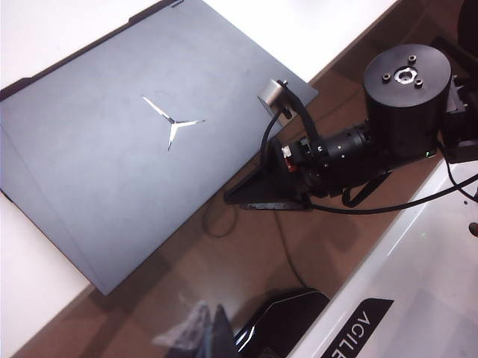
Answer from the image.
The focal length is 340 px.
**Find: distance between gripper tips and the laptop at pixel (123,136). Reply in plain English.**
Approximately 13.3 inches.

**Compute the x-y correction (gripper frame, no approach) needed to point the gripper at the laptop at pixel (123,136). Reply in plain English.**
It's 5.3 inches left and 2.6 inches down in the gripper's frame.

